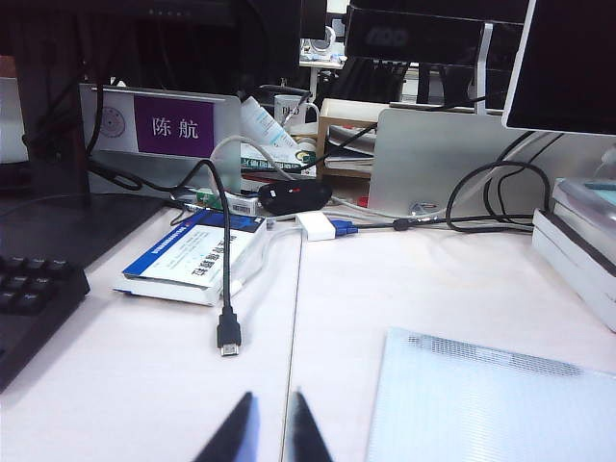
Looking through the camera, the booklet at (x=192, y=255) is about 471 millimetres away.
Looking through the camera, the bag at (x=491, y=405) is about 336 millimetres away.
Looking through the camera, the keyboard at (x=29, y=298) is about 358 millimetres away.
